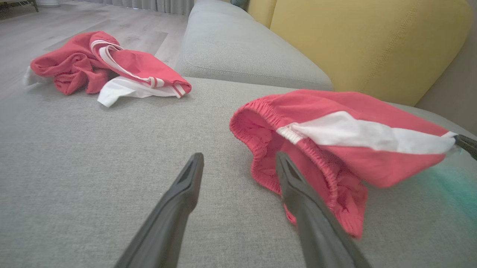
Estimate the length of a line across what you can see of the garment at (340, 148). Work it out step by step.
Actual size ≈ 13.9 cm
Edges: (253, 100), (398, 181)
Size in the image = √((398 - 253)² + (181 - 100)²) = 166 px
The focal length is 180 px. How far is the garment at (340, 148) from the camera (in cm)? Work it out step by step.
Depth = focal length · actual size / size in the image = 180 · 13.9 / 166 = 15.1 cm
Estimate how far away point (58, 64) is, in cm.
25.1
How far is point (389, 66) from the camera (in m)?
0.559
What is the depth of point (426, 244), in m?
0.174
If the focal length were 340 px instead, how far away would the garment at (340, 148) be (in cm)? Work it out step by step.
Depth = focal length · actual size / size in the image = 340 · 13.9 / 166 = 28.5 cm
